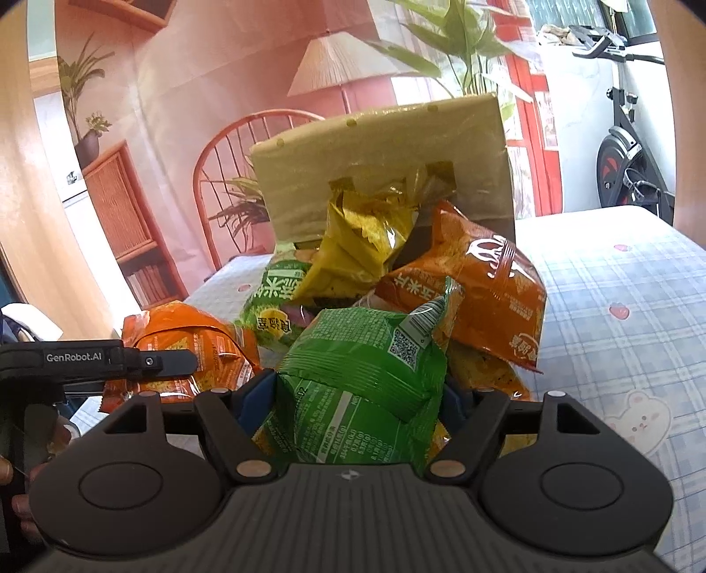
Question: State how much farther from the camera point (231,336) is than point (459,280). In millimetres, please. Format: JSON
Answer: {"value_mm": 34}

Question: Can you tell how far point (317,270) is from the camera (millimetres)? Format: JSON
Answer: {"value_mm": 281}

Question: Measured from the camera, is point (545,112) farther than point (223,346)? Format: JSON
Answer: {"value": true}

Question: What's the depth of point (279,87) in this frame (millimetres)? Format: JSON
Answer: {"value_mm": 589}

